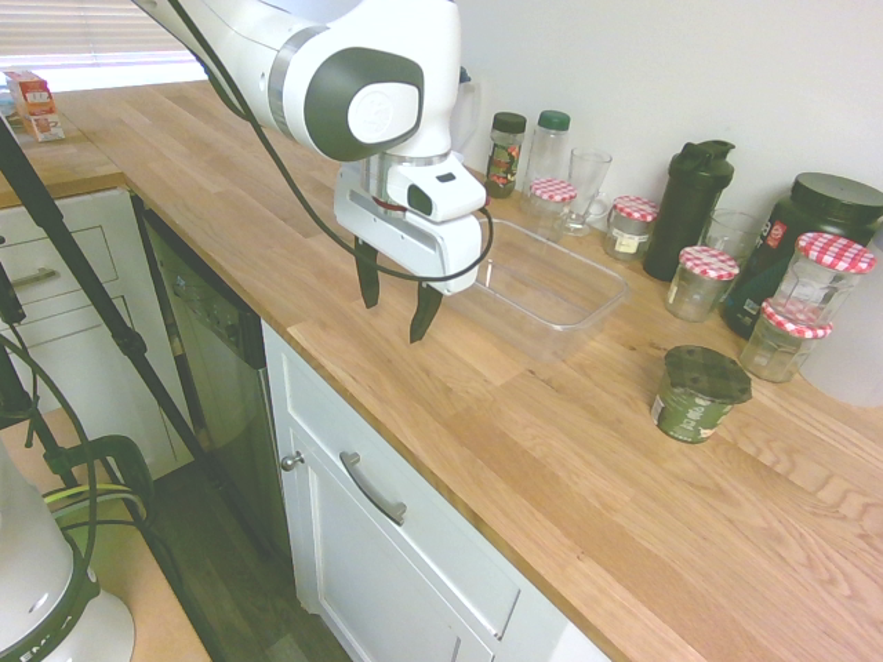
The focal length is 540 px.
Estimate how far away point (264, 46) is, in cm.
42.2
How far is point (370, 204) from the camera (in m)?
0.58
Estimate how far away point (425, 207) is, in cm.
49.7
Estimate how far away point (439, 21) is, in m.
0.44
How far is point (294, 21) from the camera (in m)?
0.43
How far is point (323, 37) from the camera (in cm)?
40.1
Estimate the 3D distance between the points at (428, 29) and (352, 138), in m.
0.11
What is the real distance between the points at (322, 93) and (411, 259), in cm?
20.6
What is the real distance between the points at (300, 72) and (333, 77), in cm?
2.9
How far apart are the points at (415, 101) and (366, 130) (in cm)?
5.3
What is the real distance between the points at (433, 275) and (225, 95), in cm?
24.5
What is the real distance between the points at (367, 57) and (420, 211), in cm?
14.5
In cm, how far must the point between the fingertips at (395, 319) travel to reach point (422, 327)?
5.5
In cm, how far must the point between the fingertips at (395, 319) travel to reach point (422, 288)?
9.2
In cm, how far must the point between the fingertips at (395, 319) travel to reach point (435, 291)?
9.5
